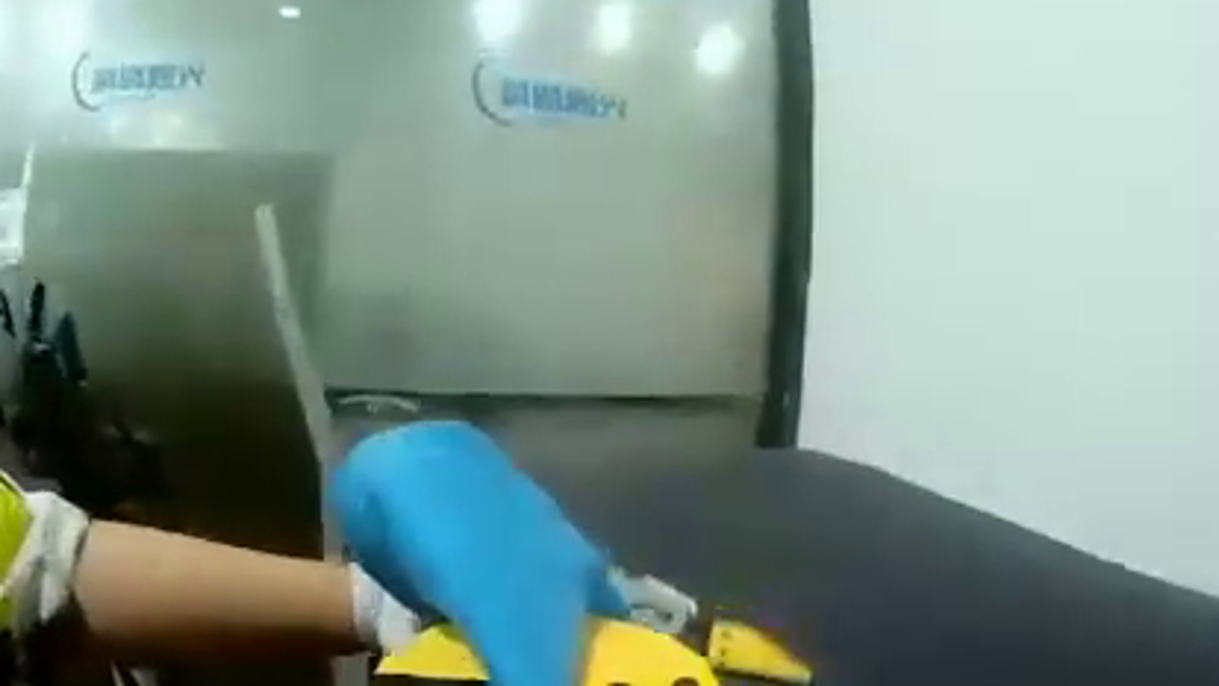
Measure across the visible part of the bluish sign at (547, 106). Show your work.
True size: about 19.6 cm
Opposite edges: (472, 84), (594, 120)
Size in pixels = sqrt((594 - 472)^2 + (120 - 84)^2) = 127 px
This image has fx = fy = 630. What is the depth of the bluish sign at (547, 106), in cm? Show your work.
Depth = focal length * true size / size in pixels = 630 * 19.6 / 127 = 97.2 cm
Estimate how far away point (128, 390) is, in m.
0.80
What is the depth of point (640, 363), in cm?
100.9
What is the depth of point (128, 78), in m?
0.74
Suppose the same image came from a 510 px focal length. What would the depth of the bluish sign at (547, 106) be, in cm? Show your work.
Depth = focal length * true size / size in pixels = 510 * 19.6 / 127 = 78.7 cm
